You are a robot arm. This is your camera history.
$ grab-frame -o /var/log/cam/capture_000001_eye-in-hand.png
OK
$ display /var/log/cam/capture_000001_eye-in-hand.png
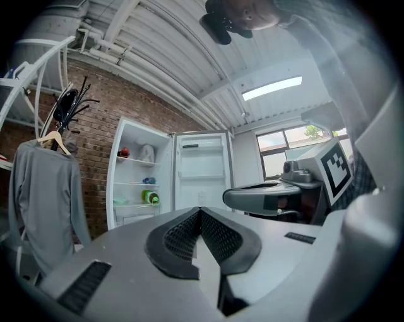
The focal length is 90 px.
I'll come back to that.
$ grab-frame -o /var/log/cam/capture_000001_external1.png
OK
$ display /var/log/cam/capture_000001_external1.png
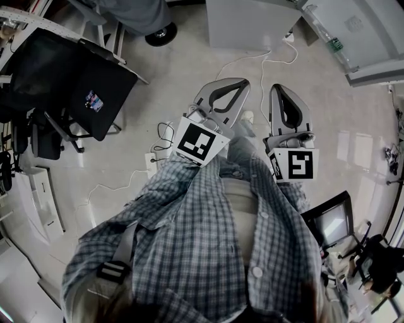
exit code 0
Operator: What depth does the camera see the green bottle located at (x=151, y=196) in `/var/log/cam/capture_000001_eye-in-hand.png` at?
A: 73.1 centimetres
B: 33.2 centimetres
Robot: A
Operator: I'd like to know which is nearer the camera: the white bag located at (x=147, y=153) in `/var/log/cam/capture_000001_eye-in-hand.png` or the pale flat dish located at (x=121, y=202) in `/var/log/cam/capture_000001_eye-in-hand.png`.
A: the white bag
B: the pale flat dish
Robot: B
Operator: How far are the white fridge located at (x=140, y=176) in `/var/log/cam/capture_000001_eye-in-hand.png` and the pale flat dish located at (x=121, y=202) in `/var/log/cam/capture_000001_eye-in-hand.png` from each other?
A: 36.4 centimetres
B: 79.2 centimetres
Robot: A
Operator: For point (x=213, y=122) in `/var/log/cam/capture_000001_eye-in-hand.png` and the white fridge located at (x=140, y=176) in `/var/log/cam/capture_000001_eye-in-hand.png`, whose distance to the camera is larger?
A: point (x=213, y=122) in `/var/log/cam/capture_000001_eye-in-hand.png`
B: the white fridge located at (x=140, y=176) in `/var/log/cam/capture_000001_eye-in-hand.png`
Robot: A
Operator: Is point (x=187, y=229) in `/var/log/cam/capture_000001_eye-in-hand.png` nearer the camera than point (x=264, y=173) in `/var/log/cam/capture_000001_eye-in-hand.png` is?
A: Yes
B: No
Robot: A
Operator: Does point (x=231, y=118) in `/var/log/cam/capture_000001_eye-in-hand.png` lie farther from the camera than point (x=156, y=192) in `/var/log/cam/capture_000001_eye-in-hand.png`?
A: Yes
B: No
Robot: A
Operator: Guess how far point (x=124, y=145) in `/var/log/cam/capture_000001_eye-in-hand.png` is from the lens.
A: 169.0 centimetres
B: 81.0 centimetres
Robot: B
